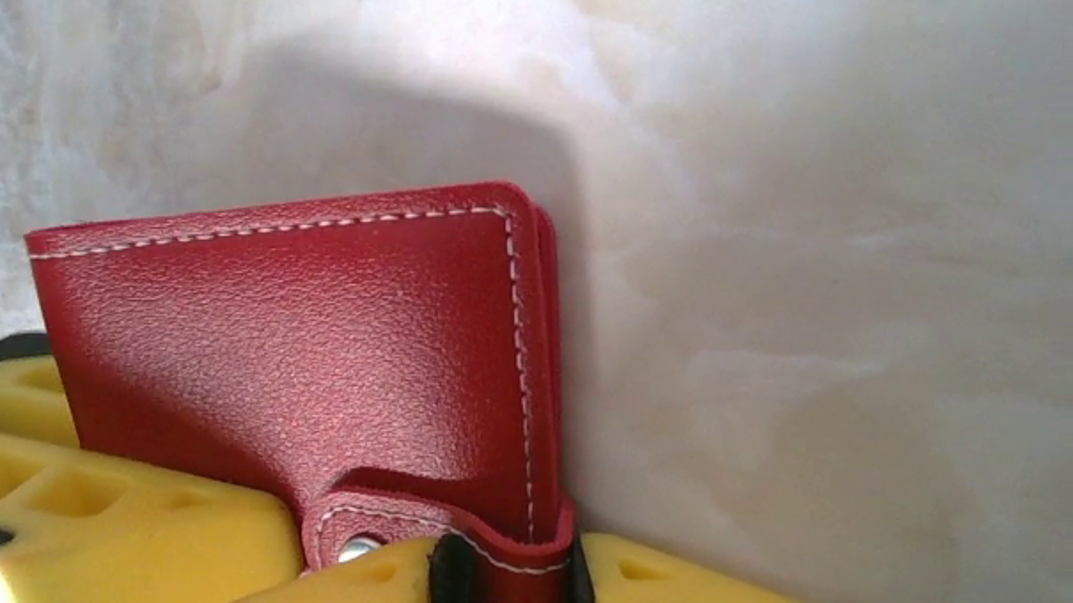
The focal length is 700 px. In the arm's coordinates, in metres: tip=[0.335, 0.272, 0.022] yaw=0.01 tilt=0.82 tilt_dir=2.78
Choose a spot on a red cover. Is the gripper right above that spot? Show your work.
Red cover: at (293, 352)
Where the gripper would land: (510, 569)
Error right in the image ≈ -0.027 m
Error up in the image ≈ 0.028 m
Image right, in the arm's axes = (cos(yaw), sin(yaw)) = (cos(0.01), sin(0.01)) = (1.000, 0.010)
Image up, in the arm's axes = (-sin(yaw), cos(yaw)) = (-0.010, 1.000)
Move = error right × image right + error up × image up = -0.027 × (1.000, 0.010) + 0.028 × (-0.010, 1.000) = (-0.027, 0.028) m
Target = tip + move = (0.335, 0.272) + (-0.027, 0.028) = (0.308, 0.300) m
Length of the move = √((-0.027)² + 0.028²) = 0.039 m
Lined up (within 0.02 m)? 0.039 ≥ 0.02, so no
